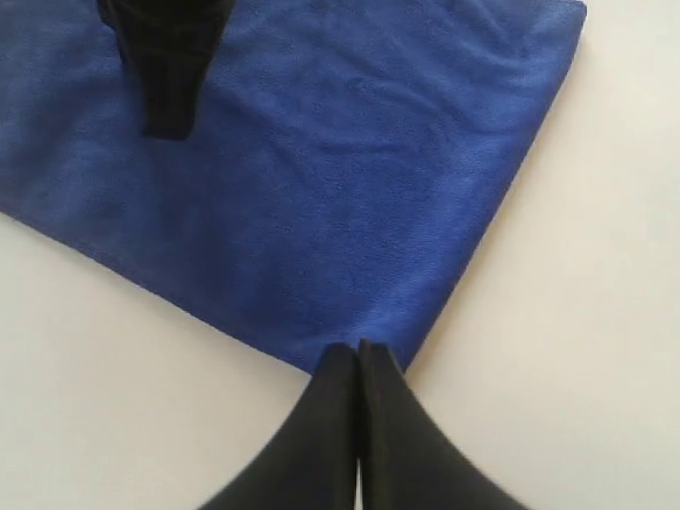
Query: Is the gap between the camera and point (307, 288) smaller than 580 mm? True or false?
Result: True.
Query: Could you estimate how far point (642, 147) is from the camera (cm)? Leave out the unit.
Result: 36.0
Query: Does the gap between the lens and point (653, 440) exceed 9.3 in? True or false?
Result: True.
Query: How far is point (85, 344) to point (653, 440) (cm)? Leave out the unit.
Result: 29.3
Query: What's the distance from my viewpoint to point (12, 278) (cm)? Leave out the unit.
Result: 29.3
